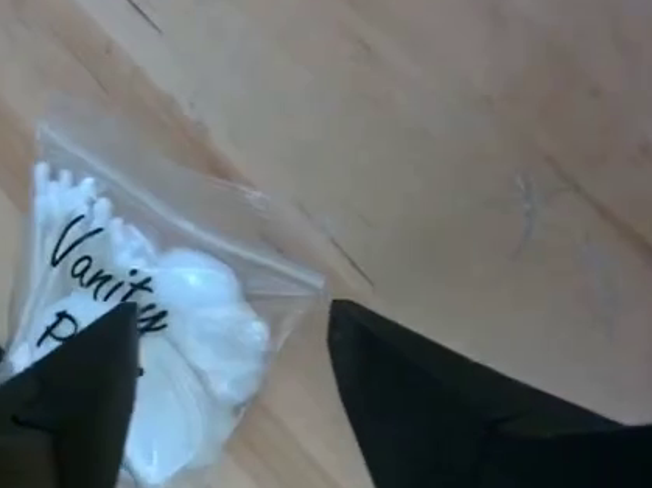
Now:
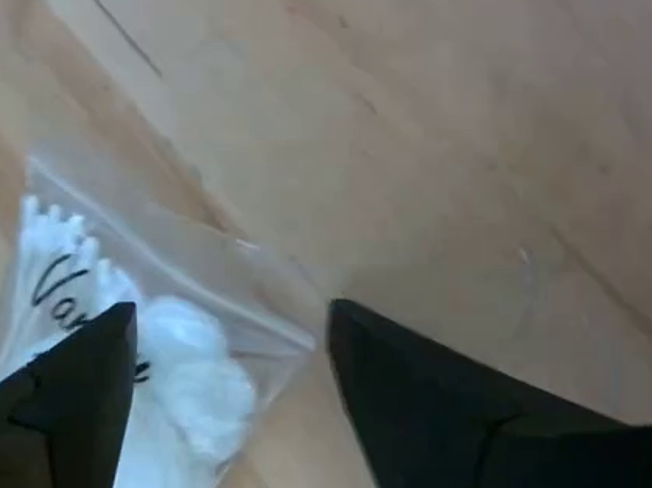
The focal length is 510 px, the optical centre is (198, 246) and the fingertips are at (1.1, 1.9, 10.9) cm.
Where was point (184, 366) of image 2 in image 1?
[200, 313]
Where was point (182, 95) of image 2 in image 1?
[184, 51]
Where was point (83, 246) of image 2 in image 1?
[95, 207]
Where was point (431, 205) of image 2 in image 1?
[430, 142]
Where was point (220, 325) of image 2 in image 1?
[232, 273]
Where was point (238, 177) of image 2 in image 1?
[243, 128]
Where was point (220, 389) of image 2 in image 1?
[234, 333]
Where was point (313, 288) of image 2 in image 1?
[320, 230]
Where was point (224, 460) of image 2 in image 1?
[242, 402]
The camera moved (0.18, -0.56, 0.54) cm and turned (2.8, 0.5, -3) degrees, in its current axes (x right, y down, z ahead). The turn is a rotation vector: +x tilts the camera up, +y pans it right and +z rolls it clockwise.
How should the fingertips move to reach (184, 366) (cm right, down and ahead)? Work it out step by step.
In image 1: (200, 313)
Lens distortion: small
Without the rotation = (200, 313) rotated by (-2.8, -0.5, 3) degrees = (191, 338)
Shift in y = 338 − 366 = -28 px
Pixels from centre = 338 − 246 = 92 px
Depth = (focal length × move down − pixels from centre × move ahead) ÷ shift = (510 × (-0.56) − 92 × 0.54) ÷ (-28) = (-285.6 − 49.68) ÷ (-28) = -335.28 ÷ (-28) = 12.0 cm
Right of the camera = (x − centre x) × depth ÷ focal length = (184 − 198) × 12.0 ÷ 510 = -0.3 cm
Down from the camera = (y − centre y) × depth ÷ focal length = (366 − 246) × 12.0 ÷ 510 = 2.8 cm
Offset = (right, down, depth) − fingertips = (-0.3, 2.8, 12.0) − (1.1, 1.9, 10.9) = (-1.4, 0.9, 1.1) cm
Between the fingers? maybe
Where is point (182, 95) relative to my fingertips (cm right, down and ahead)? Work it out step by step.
In image 1: (184, 51)
Lens distortion: small
Without the rotation = (184, 51) rotated by (-2.8, -0.5, 3) degrees = (189, 78)
Shift in y = 78 − 95 = -17 px
Pixels from centre = 78 − 246 = -168 px
Depth = (focal length × move down − pixels from centre × move ahead) ÷ shift = (510 × (-0.56) − (-168) × 0.54) ÷ (-17) = (-285.6 − (-90.72)) ÷ (-17) = -194.88 ÷ (-17) = 11.5 cm
Right of the camera = (x − centre x) × depth ÷ focal length = (182 − 198) × 11.5 ÷ 510 = -0.4 cm
Down from the camera = (y − centre y) × depth ÷ focal length = (95 − 246) × 11.5 ÷ 510 = -3.4 cm
Offset = (right, down, depth) − fingertips = (-0.4, -3.4, 11.5) − (1.1, 1.9, 10.9) = (-1.5, -5.3, 0.6) cm
Between the fingers? no
